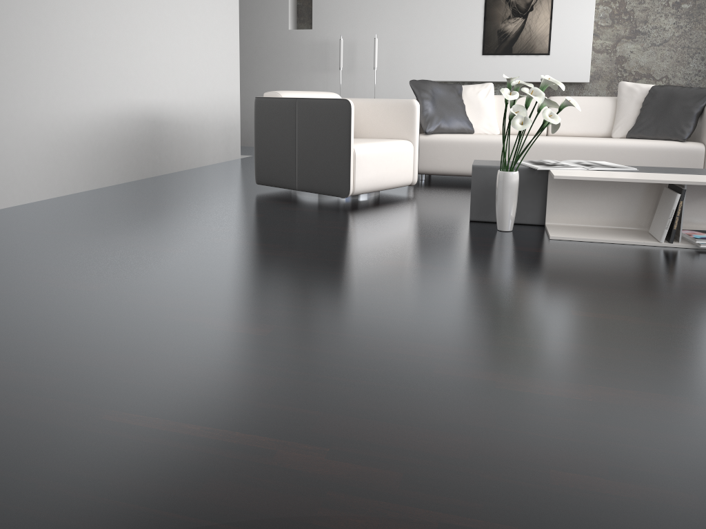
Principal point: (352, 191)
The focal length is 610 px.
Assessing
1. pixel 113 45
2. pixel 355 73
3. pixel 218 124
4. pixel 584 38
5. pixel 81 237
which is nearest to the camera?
pixel 81 237

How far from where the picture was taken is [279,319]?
72.6 inches

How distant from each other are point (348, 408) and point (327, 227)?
72.7 inches

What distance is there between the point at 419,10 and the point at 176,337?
20.1 feet

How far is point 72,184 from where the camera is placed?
13.3 ft

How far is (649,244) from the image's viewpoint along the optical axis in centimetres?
286

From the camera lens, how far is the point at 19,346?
1623 mm

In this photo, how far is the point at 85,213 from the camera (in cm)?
342

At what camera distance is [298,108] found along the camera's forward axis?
155 inches

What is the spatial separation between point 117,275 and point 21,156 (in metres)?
1.81

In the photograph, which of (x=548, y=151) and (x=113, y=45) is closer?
(x=113, y=45)

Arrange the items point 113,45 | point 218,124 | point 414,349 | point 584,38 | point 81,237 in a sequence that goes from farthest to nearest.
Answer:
point 584,38
point 218,124
point 113,45
point 81,237
point 414,349

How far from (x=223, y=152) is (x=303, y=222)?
304 centimetres

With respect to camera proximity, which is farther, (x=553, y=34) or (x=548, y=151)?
(x=553, y=34)

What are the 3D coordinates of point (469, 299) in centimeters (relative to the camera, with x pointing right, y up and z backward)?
(40, -37, -206)

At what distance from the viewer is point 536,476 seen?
110 cm

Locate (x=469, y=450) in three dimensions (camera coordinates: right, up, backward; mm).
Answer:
(226, -503, -1176)

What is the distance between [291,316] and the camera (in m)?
1.87

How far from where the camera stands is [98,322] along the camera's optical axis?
180 cm

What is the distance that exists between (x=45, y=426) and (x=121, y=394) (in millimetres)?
173

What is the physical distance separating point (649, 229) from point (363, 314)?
6.17 ft

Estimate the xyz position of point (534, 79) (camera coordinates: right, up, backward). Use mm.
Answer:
(2064, 1276, -6898)

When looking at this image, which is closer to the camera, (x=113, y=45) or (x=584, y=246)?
(x=584, y=246)
